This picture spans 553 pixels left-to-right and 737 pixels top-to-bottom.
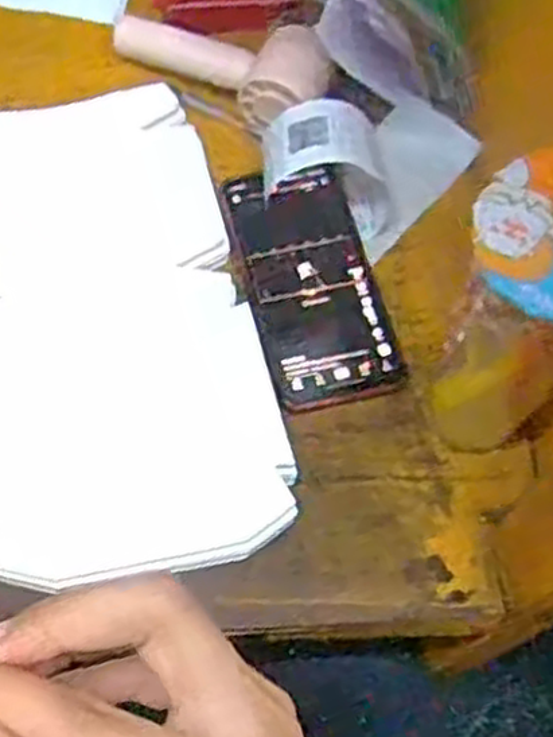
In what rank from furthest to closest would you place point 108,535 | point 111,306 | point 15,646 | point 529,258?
point 111,306 → point 108,535 → point 529,258 → point 15,646

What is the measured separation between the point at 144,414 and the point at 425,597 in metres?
0.192

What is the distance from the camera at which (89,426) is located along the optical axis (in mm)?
542

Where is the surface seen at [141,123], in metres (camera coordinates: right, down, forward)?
(-0.091, -0.161, 0.632)

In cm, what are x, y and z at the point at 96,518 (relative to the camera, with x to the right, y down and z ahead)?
(-10.2, 8.5, 51.4)

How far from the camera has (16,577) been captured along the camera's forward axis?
1.594 ft

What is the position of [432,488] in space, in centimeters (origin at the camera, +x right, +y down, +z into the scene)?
(9.0, 7.1, 55.4)

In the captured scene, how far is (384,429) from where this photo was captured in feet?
1.839

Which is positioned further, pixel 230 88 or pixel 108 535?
pixel 230 88

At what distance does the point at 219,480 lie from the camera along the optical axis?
531 millimetres

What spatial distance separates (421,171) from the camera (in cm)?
68.6

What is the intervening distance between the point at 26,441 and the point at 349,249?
23.7 centimetres

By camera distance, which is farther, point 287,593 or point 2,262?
point 2,262

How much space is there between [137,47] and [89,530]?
33.2 centimetres

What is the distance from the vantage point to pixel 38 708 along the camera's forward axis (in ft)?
0.692

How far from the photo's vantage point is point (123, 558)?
0.503m

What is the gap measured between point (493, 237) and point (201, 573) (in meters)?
0.234

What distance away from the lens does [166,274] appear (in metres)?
0.588

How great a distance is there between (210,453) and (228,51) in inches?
10.64

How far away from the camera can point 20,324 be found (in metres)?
0.564

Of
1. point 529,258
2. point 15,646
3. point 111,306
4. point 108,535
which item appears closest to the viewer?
point 15,646

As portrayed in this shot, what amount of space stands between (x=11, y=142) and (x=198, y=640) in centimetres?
47.3

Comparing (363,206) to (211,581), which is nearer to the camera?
(211,581)
